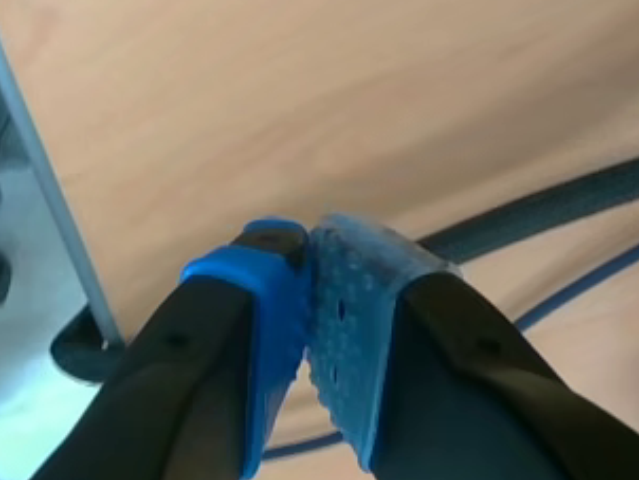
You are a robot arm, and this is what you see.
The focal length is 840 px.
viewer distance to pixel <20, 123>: 11.5 in
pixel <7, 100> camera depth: 11.4 in
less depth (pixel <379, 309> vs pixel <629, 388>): pixel <379, 309>
